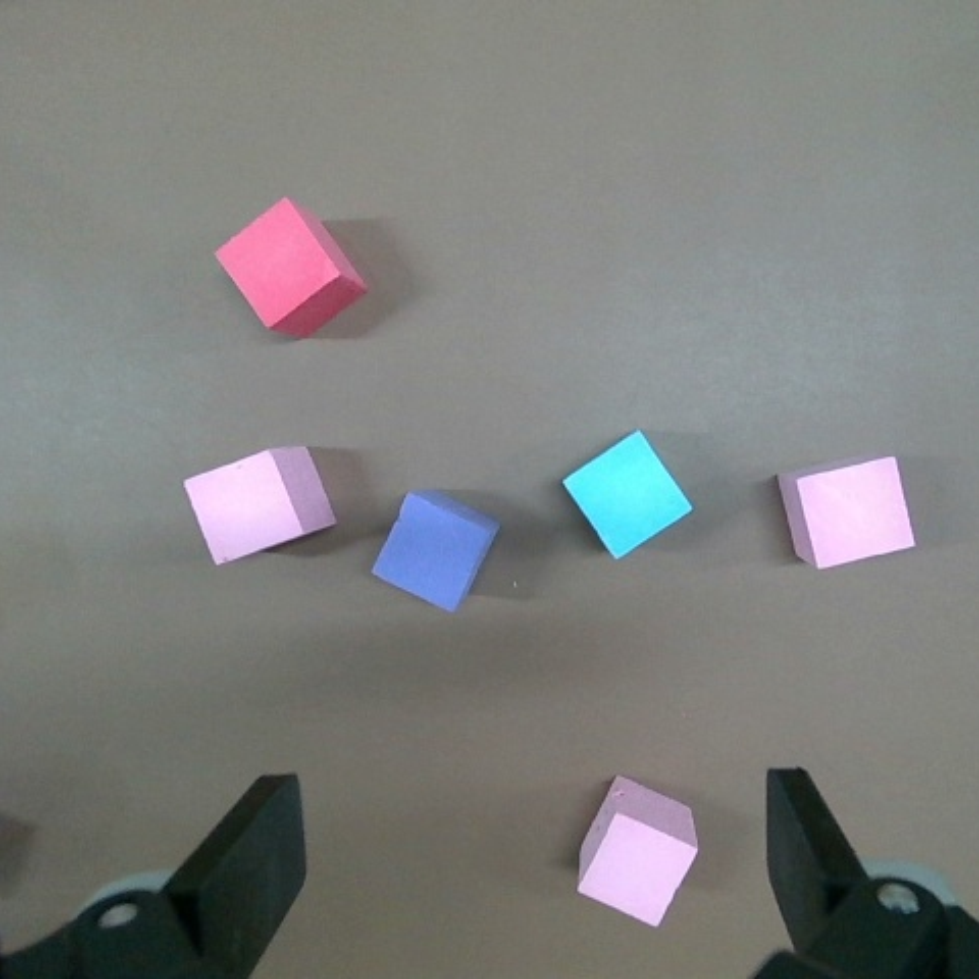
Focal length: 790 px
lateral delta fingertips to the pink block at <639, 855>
Right 0.047 meters
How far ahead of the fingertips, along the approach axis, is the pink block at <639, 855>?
0.325 meters
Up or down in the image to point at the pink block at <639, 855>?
Down
